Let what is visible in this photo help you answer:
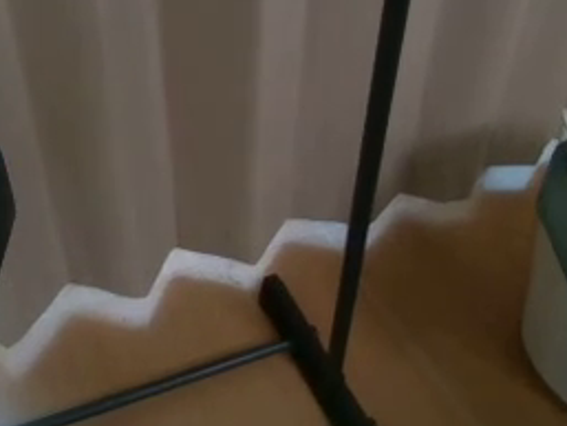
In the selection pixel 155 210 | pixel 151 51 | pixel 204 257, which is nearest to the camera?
pixel 151 51

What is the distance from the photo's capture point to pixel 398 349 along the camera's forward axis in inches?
42.92

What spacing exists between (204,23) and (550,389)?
0.698 metres

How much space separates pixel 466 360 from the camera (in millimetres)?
1086

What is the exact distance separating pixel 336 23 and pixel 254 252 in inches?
14.46

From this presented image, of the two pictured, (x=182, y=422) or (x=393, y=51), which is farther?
(x=182, y=422)

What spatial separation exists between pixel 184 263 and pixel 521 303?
53.9cm

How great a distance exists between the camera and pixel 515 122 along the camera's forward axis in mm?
1292

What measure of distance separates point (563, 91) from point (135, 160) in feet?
2.556

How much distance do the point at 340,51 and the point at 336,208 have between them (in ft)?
0.941

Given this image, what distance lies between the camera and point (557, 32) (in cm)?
118.1

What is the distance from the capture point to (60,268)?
3.408ft

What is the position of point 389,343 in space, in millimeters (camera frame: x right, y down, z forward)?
(156, 193, 1100)

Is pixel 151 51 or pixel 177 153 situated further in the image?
pixel 177 153

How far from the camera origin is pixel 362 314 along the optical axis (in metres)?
1.135

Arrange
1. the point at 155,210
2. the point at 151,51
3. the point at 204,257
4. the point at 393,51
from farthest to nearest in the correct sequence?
the point at 204,257, the point at 155,210, the point at 151,51, the point at 393,51

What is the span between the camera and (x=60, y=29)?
0.786 m

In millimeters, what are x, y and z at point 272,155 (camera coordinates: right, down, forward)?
(-17, -85, 1056)

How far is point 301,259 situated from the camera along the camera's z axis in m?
1.215

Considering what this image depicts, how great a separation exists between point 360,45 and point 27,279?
0.562m

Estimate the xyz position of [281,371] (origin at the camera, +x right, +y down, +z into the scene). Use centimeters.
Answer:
(-0.4, 22.6, 104.3)

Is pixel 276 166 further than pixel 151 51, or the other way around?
pixel 276 166

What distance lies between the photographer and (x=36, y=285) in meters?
0.996
